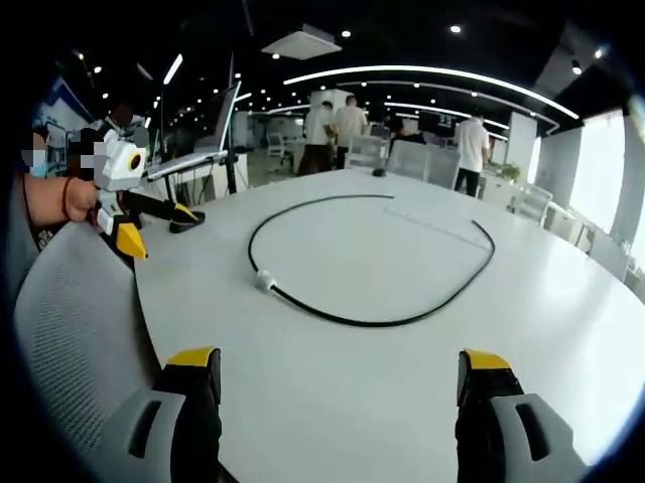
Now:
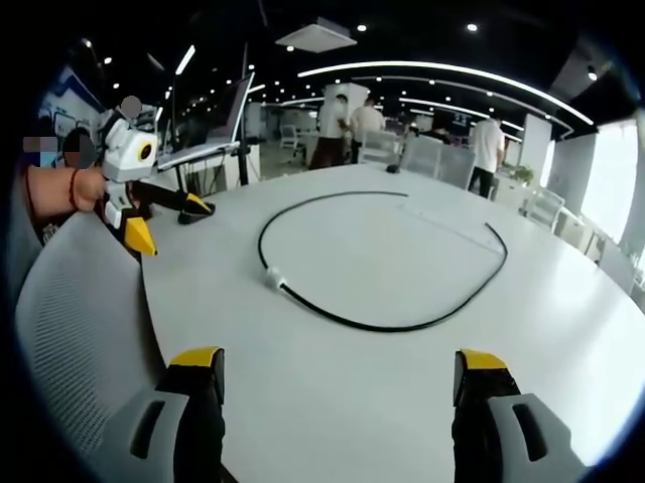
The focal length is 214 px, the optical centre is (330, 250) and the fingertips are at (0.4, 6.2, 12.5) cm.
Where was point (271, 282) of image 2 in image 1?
[261, 284]
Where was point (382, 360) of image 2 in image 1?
[373, 355]
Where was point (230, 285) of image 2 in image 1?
[222, 288]
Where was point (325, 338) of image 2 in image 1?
[316, 336]
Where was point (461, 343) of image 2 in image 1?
[453, 338]
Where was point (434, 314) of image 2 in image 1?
[422, 308]
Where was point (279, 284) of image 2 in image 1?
[270, 285]
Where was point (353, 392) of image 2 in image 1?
[346, 387]
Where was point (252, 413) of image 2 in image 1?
[248, 411]
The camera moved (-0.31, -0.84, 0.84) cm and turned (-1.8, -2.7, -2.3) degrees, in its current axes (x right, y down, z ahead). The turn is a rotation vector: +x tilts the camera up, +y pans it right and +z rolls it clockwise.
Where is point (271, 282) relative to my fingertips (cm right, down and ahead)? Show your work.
Same point in image 1: (261, 284)
Lens distortion: small
Corrected for the turn = (261, 284) rotated by (1.8, 2.7, 2.3) degrees = (271, 274)
Parallax in y = 274 - 282 = -8 px, too small to triangulate
Depth by eye ~ 27.8 cm
Right of the camera ~ -8.0 cm
Down from the camera ~ 4.3 cm
Offset = (right, down, depth) - fingertips = (-8.0, 4.3, 27.8) - (0.4, 6.2, 12.5) = (-8.4, -1.9, 15.3) cm
If I closed now, would that point be between the fingertips? no
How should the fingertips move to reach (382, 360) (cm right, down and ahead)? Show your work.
Same point in image 1: (373, 355)
Lens distortion: too large to triangulate
Depth by eye ~ 19.3 cm
Right of the camera ~ 5.2 cm
Down from the camera ~ 11.2 cm
Offset = (right, down, depth) - fingertips = (5.2, 11.2, 19.3) - (0.4, 6.2, 12.5) = (4.8, 5.0, 6.8) cm
If I closed now, would that point be between the fingertips? no
